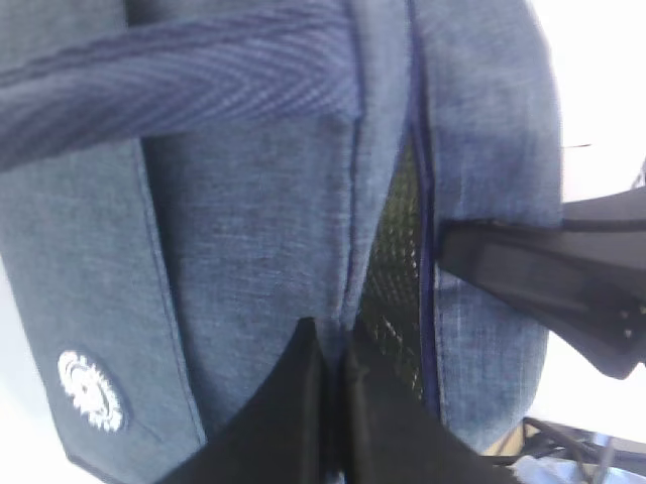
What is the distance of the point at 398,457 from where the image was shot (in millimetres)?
66

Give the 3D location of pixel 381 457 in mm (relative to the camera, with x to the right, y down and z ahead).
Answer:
(8, 31, 66)

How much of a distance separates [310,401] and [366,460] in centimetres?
1.8

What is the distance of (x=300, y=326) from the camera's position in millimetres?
112

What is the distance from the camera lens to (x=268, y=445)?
0.227 feet

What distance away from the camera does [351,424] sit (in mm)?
76

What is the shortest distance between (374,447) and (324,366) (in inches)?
1.19

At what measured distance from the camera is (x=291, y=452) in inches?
2.64

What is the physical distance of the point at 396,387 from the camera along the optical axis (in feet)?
0.283

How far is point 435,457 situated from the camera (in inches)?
2.60

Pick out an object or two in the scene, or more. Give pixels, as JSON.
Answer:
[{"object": "white logo", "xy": [89, 391]}]

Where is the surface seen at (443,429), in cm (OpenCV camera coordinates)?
(1.8, 3.0, 7.4)

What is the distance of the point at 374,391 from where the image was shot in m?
0.084
